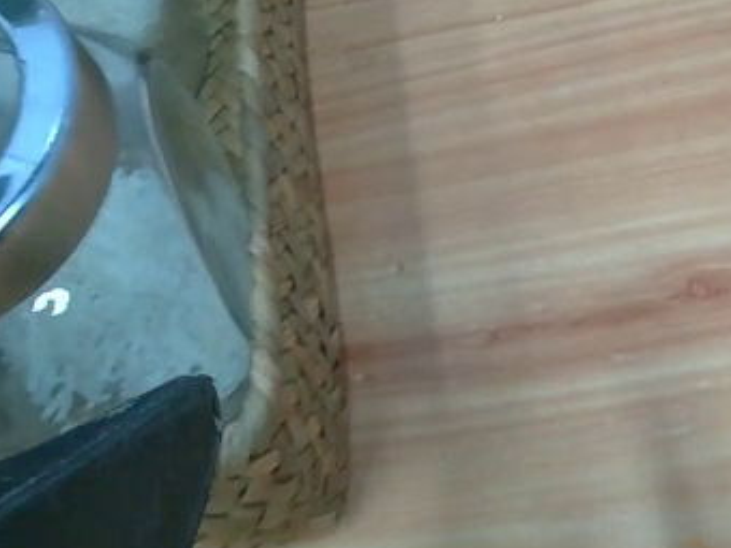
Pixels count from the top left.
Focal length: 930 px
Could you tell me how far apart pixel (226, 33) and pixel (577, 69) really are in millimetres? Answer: It comes to 108mm.
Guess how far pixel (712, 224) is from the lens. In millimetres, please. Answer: Roughly 235mm.
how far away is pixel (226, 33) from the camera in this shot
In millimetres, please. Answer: Approximately 293mm.
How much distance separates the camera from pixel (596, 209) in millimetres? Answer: Depth: 244mm.
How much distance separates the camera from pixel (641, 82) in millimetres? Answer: 257mm or so.
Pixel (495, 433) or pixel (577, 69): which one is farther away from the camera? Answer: Pixel (577, 69) is the farther one.
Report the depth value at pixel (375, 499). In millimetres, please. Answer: It's about 225mm away.
